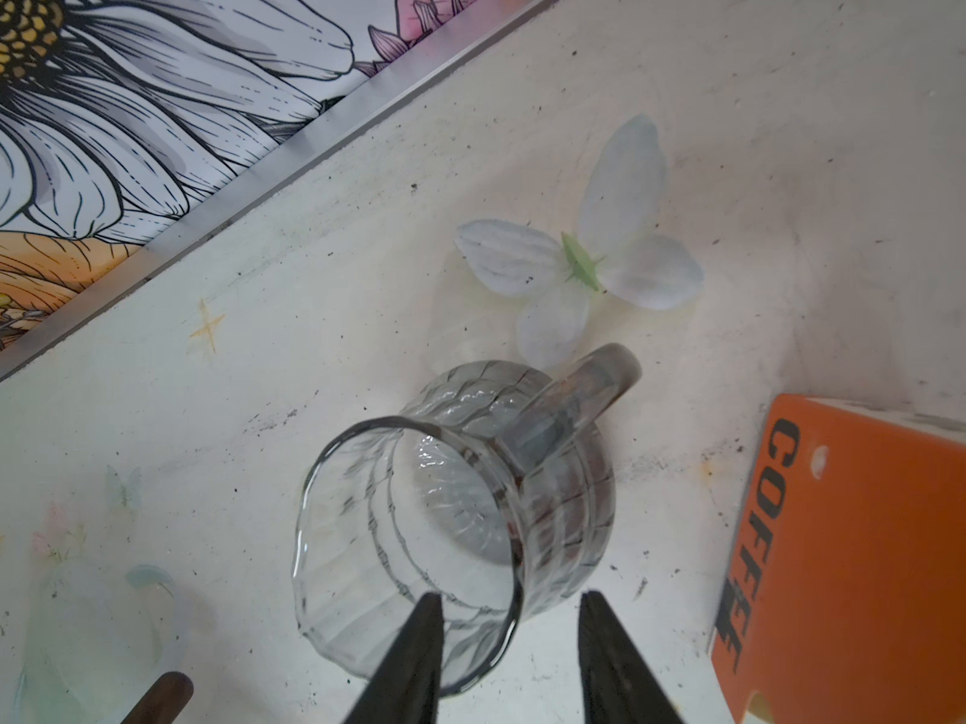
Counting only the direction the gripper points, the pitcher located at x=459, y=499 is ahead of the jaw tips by 10.6 cm.
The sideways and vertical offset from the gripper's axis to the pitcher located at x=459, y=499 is 2.5 cm left and 6.2 cm down.
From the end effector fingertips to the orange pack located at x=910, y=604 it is 8.1 cm.
